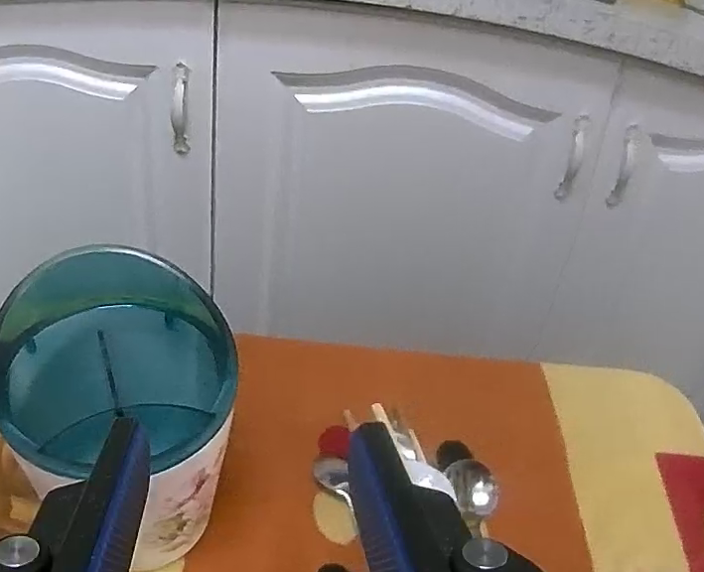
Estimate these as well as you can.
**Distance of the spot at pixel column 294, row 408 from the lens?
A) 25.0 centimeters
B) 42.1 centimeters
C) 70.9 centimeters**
B)

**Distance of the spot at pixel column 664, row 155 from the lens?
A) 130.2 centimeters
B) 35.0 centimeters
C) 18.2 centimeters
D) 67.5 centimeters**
D)

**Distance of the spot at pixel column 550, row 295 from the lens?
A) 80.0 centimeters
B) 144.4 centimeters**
A)

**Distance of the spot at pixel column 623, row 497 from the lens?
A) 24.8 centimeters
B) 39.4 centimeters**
B)

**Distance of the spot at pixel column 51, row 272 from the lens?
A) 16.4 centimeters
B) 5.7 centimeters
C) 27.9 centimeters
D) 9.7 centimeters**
C)

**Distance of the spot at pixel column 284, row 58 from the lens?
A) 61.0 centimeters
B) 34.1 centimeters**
A)

